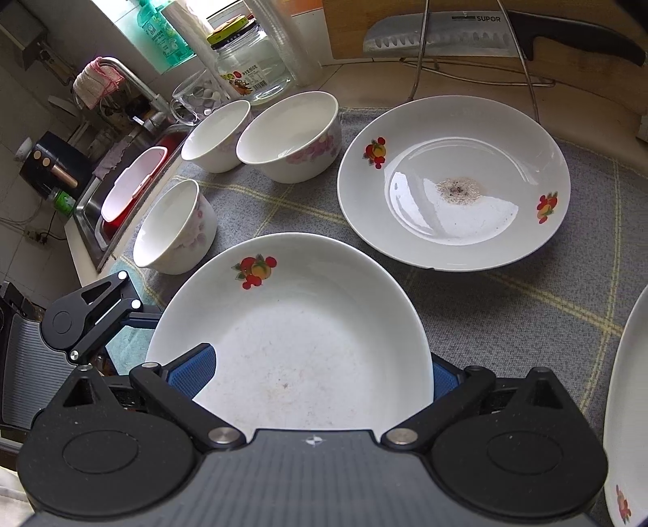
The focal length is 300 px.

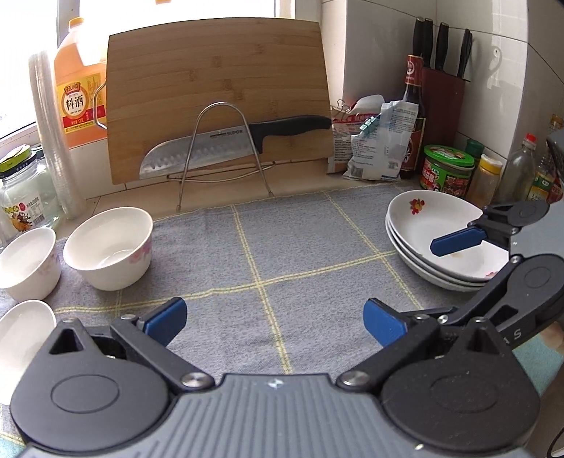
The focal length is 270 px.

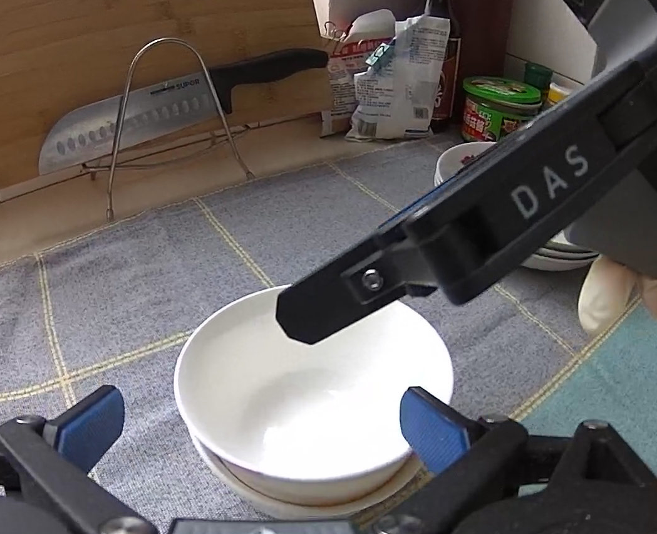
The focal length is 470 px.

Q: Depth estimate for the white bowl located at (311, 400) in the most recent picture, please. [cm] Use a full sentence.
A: The white bowl located at (311, 400) in the most recent picture sits 22.7 cm from the camera.
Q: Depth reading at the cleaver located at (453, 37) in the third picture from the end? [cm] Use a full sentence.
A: From where the picture was taken, the cleaver located at (453, 37) in the third picture from the end is about 19.0 cm away.
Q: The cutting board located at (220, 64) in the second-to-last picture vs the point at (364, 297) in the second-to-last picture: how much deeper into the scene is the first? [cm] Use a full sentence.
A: Along the depth axis, the cutting board located at (220, 64) in the second-to-last picture lies beyond the point at (364, 297) in the second-to-last picture by 8.6 cm.
